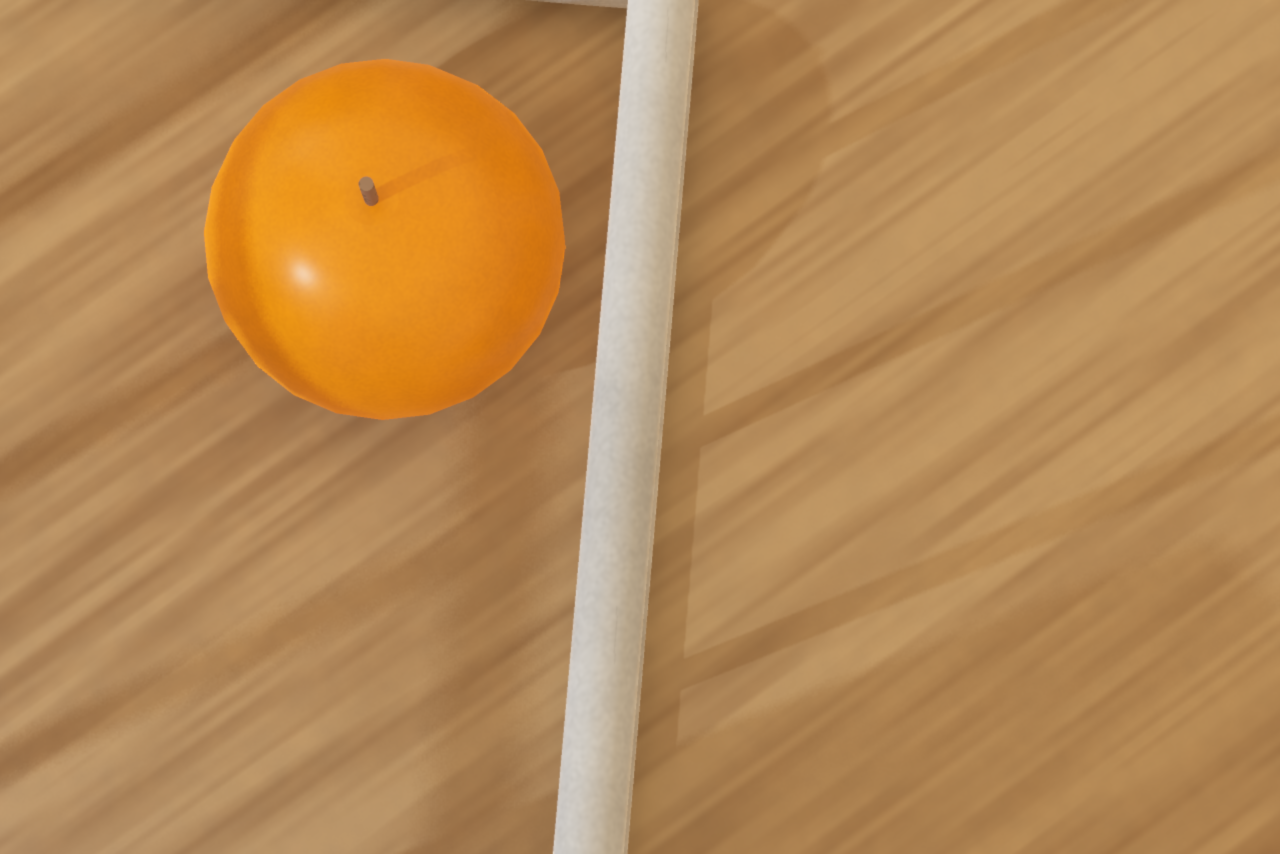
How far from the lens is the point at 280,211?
489 mm

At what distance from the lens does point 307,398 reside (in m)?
0.51

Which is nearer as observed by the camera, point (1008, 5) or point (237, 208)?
point (237, 208)

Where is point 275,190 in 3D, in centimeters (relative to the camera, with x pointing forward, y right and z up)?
(49.0, -6.3, 4.1)

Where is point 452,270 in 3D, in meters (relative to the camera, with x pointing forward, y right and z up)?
(0.488, -0.032, 0.027)

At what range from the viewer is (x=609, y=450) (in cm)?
32.5

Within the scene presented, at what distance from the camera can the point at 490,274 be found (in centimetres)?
49.2

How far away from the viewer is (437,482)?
1.764ft

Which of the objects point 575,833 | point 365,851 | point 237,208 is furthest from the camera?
point 365,851

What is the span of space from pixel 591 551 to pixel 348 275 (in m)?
0.17

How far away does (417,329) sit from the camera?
0.49 meters

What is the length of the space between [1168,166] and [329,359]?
169 mm

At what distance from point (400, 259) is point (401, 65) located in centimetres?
4.1

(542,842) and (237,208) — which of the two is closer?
(237,208)

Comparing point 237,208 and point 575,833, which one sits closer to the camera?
point 575,833

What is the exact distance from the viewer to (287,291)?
19.24 inches

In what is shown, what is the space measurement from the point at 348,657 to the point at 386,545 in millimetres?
22

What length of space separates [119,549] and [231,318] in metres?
0.06

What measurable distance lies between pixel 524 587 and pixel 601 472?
212 millimetres

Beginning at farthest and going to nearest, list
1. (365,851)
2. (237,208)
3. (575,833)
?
(365,851)
(237,208)
(575,833)

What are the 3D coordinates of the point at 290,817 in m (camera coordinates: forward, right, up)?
(0.527, -0.065, -0.072)

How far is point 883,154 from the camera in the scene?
0.55m

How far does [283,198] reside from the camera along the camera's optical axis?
0.49 m
